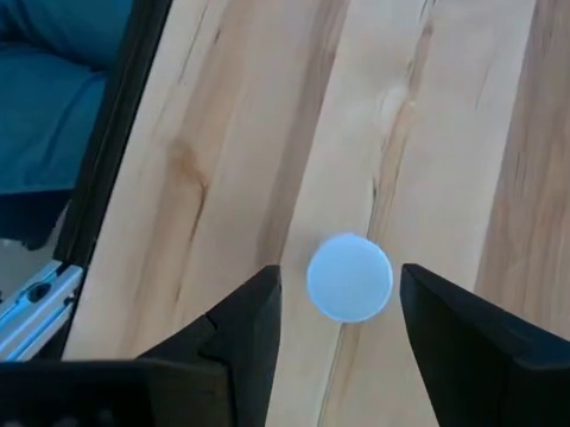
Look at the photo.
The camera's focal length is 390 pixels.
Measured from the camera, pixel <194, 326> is 71mm away.
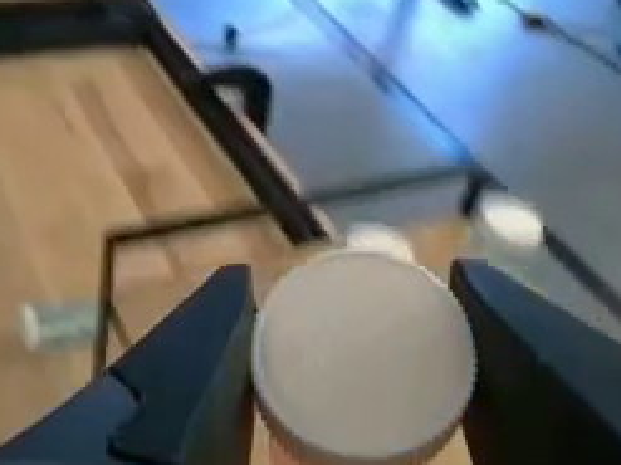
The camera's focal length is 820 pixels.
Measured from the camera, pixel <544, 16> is 3298mm away.
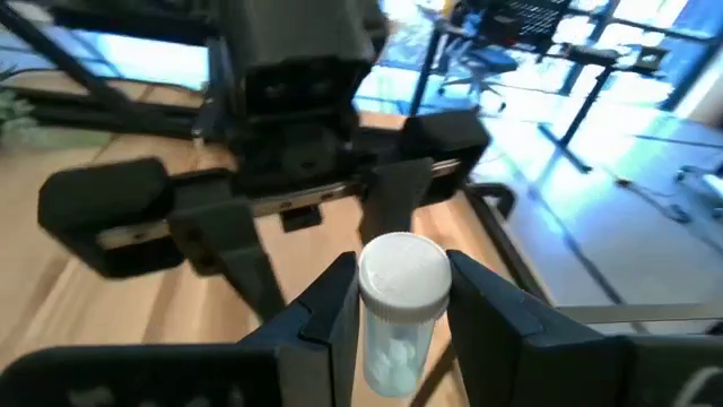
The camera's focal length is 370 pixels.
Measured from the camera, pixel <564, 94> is 3858mm away.
